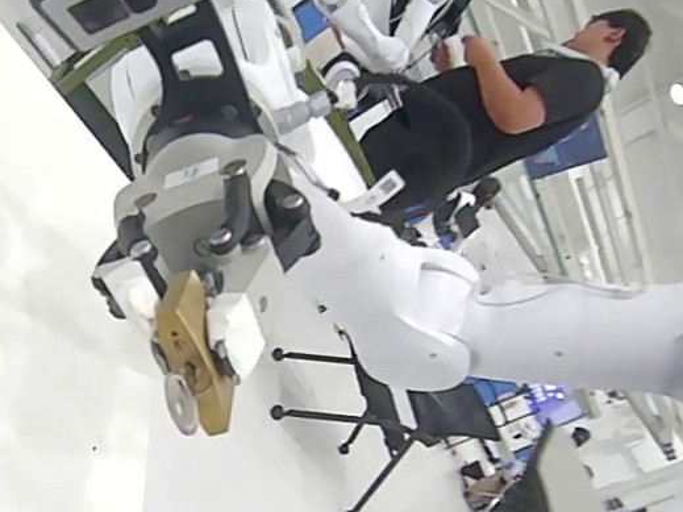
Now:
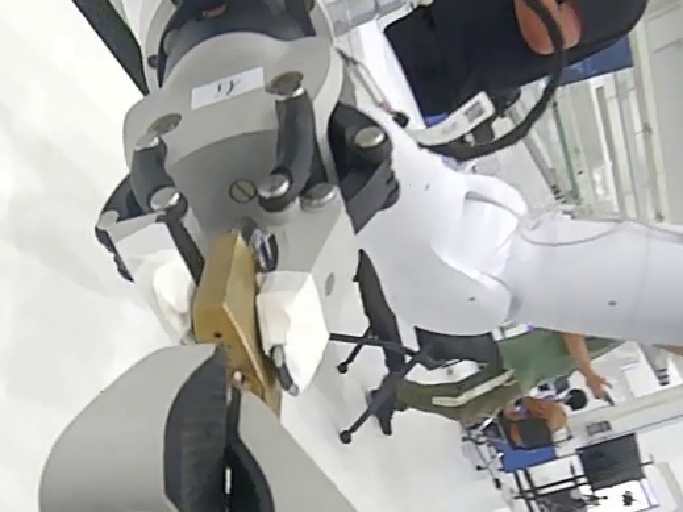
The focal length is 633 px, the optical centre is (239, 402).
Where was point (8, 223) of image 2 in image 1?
[21, 295]
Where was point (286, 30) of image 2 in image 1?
[237, 131]
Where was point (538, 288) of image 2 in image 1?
[494, 345]
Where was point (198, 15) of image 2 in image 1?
[171, 122]
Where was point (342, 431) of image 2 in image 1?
[346, 511]
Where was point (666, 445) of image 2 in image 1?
out of view
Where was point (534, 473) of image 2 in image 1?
out of view
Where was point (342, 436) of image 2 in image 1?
out of view
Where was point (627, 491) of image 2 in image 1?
out of view
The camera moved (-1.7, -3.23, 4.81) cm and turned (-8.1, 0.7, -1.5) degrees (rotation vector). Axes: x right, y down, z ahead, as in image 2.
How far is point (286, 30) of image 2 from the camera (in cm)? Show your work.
Match in image 1: (237, 131)
Lens distortion: too large to triangulate
Estimated depth: about 21.1 cm
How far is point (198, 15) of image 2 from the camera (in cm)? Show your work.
Match in image 1: (171, 122)
Lens distortion: too large to triangulate
Estimated depth: about 21.6 cm
